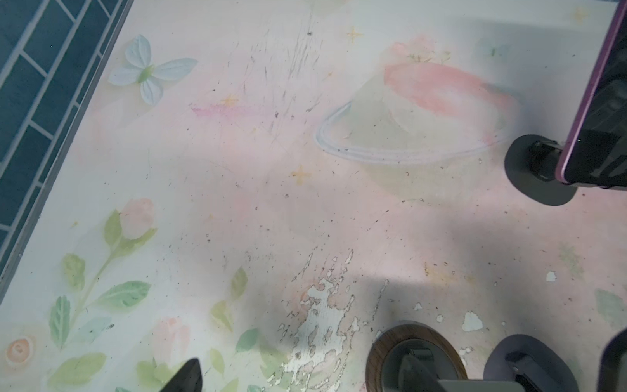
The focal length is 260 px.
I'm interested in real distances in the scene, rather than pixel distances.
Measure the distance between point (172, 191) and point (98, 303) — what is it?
5.26 inches

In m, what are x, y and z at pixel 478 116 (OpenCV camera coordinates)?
(0.210, -0.093, 0.357)

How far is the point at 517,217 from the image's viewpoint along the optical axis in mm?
310

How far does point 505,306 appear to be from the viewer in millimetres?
275

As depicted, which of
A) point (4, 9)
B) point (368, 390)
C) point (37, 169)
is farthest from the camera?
point (37, 169)

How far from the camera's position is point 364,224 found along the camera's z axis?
0.978ft

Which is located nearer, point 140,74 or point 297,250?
point 297,250

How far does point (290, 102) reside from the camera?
354mm

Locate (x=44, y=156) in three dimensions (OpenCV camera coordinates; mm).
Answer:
(-377, -52, 349)

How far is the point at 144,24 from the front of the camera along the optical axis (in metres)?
0.395

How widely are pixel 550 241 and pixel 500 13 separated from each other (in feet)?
1.044

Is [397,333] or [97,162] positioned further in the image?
[97,162]

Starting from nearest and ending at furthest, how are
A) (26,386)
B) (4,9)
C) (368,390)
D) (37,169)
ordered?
(368,390) → (26,386) → (4,9) → (37,169)

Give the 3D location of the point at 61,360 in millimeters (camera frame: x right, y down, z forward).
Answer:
(-253, 154, 235)

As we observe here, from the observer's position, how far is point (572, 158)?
259 mm

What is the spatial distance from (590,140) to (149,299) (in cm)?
44.7

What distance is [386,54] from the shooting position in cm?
38.9

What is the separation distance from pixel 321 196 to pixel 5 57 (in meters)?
0.398

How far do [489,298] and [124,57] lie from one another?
1.774 ft

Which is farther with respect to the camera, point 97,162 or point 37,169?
point 37,169

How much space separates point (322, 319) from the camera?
26.0 centimetres

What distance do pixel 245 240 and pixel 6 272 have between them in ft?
1.053

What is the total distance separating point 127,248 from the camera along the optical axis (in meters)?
0.277
